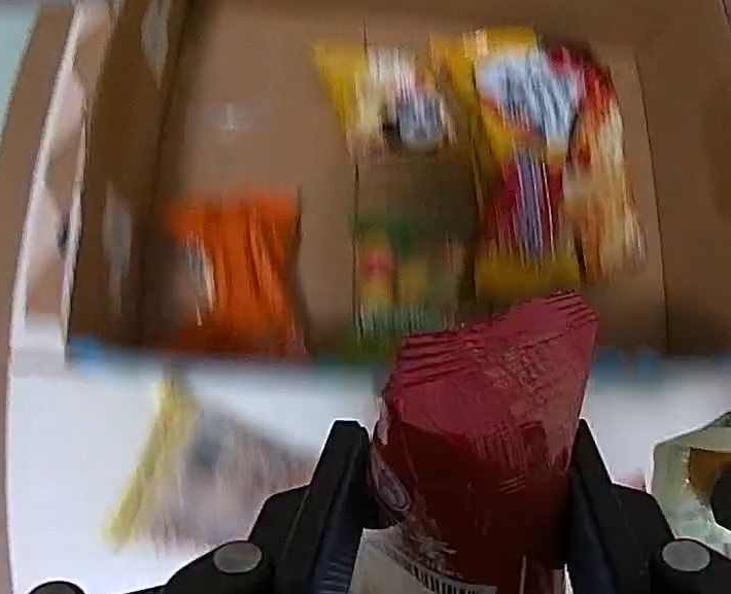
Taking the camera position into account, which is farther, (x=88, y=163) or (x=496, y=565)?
(x=88, y=163)

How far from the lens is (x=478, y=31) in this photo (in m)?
0.393

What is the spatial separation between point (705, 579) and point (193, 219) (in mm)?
314

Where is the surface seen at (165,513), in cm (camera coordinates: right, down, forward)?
(-10.6, 11.1, 30.4)

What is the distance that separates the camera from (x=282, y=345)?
0.318 m

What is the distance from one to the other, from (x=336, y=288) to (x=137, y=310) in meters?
0.108

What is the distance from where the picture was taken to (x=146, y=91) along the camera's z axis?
0.315m

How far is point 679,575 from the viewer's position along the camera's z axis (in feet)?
0.213

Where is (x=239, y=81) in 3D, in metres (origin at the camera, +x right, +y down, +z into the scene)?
(-0.080, -0.130, 0.368)

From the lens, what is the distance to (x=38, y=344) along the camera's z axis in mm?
330

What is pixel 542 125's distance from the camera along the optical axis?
1.116 ft

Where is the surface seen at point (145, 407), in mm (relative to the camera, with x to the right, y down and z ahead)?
(-122, 60, 330)

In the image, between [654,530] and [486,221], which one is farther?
[486,221]

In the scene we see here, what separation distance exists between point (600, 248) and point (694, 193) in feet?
0.232

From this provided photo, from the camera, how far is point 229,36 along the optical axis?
372 millimetres

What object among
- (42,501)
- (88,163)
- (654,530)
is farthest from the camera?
(42,501)

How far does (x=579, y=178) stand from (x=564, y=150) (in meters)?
0.018

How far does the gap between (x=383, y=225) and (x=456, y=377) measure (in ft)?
0.824

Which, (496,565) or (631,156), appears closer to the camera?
(496,565)

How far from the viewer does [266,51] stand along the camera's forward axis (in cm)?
37.4

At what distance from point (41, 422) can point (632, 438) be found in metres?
0.345

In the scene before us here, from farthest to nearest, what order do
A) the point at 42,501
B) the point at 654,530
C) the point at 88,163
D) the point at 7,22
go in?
1. the point at 7,22
2. the point at 42,501
3. the point at 88,163
4. the point at 654,530

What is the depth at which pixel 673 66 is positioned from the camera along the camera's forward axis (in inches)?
13.91
